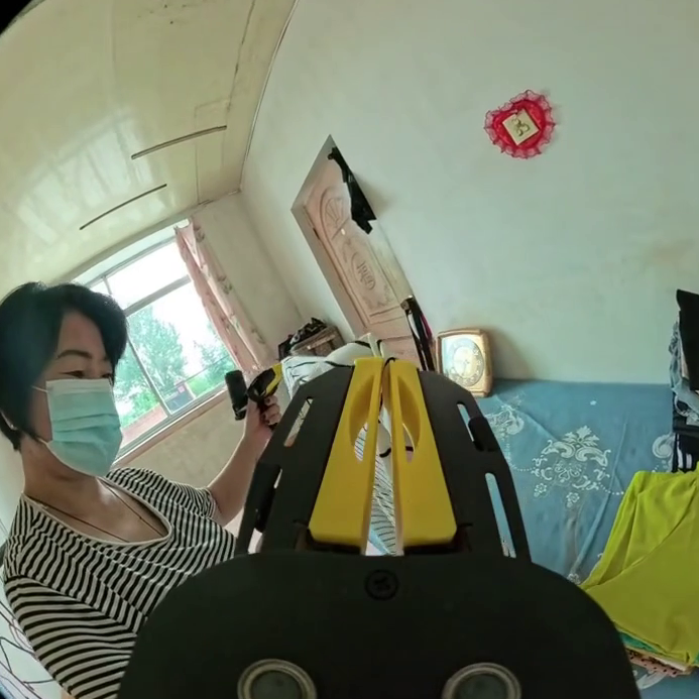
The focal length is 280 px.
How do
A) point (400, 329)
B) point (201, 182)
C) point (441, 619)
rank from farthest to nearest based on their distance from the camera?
point (201, 182) > point (400, 329) > point (441, 619)

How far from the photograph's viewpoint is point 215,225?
366.6 centimetres

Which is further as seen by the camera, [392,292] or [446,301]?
[392,292]

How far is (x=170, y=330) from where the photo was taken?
3629mm

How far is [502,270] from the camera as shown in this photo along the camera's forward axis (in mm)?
1198

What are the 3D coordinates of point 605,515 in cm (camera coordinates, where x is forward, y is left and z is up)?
(47.7, -68.7, -44.8)

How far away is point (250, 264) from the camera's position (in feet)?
12.49

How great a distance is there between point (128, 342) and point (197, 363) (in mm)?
1119

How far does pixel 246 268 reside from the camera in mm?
3784

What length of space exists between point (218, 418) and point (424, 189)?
3509 mm

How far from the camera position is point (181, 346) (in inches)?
143.72

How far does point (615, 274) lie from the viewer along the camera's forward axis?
0.74 meters

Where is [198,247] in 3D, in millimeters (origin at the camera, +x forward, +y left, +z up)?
(3546, 2119, 1416)

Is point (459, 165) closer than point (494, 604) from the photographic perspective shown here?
No

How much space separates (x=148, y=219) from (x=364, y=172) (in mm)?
3327

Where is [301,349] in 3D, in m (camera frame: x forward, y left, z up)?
(2.970, 0.512, 0.004)

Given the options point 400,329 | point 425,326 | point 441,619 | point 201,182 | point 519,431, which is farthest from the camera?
point 201,182

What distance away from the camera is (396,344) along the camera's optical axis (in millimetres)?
2474

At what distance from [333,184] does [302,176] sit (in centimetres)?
41.2

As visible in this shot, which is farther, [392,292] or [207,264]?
[207,264]

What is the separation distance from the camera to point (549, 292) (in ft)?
3.39

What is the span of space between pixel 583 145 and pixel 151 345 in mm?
4676

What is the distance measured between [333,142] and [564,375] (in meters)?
2.12
